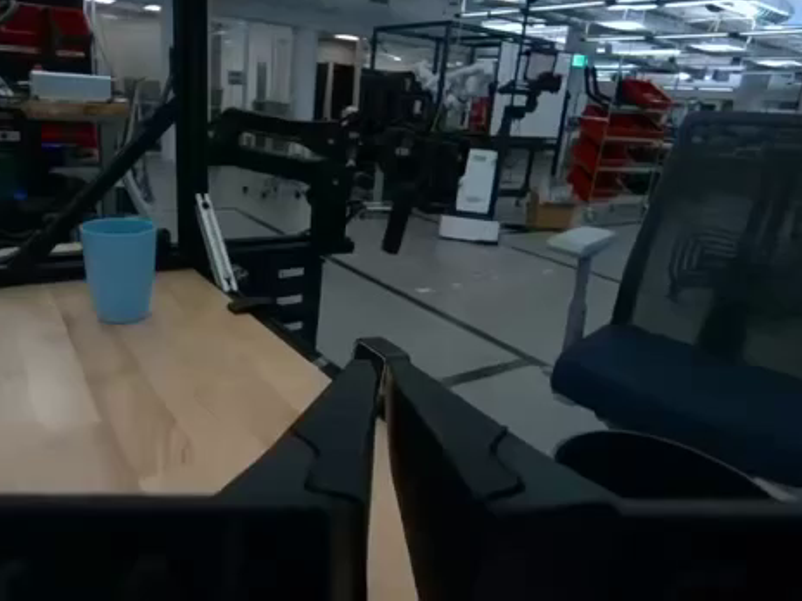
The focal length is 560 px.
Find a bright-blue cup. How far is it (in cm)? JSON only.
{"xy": [118, 239], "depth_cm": 59.5}
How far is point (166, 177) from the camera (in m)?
0.881
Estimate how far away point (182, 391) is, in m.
0.499
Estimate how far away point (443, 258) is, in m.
4.785
